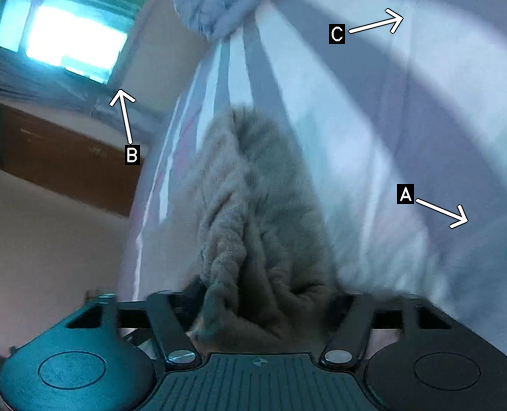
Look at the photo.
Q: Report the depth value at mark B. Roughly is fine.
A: Close to 5 feet.
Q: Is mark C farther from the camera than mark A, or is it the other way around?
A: mark C
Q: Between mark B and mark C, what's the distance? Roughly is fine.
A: About 6 feet, straight-line.
